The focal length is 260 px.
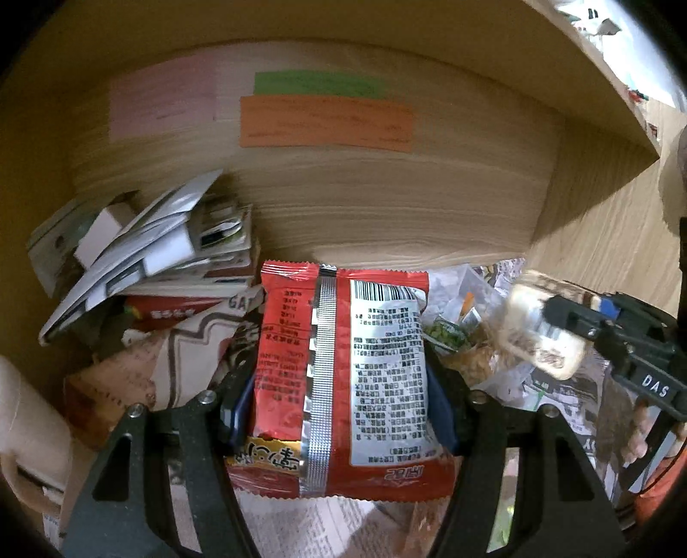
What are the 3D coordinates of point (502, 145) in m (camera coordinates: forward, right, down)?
(0.312, 0.241, -0.201)

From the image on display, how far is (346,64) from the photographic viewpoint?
0.721 ft

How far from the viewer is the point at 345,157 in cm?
29.0

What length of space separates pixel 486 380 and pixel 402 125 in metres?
0.29

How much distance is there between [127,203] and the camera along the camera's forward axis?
0.767ft

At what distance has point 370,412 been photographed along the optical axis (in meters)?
0.08

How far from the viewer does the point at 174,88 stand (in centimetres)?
18.7

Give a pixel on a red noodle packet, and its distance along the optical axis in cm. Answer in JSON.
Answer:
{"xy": [344, 378], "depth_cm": 8.6}

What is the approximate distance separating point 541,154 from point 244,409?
0.52m

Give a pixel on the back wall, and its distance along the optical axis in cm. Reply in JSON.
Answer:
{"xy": [387, 206], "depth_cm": 34.2}

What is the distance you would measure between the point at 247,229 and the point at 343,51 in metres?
0.22

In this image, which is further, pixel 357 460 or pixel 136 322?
pixel 136 322

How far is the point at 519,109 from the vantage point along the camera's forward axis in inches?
10.79

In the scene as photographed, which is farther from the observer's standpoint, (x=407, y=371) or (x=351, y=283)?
(x=351, y=283)

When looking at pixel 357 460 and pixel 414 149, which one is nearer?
pixel 357 460

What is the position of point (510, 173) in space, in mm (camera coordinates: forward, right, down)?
(343, 270, -171)

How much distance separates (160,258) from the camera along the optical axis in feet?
0.50

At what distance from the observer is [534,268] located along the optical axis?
433 millimetres

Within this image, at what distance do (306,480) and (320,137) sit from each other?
30.4 cm
